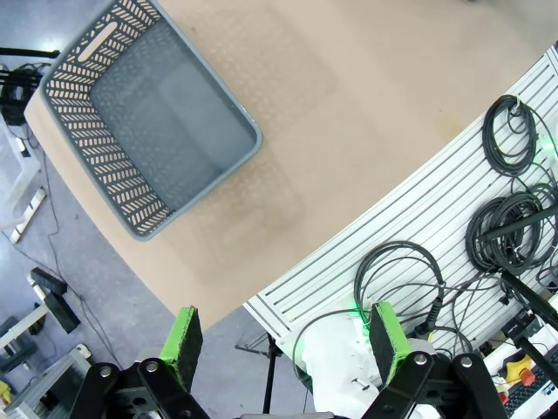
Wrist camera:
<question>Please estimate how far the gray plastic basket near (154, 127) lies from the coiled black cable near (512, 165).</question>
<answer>Around 75.1 cm.</answer>
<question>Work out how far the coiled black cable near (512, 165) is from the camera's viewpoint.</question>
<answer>Around 57.8 cm.</answer>
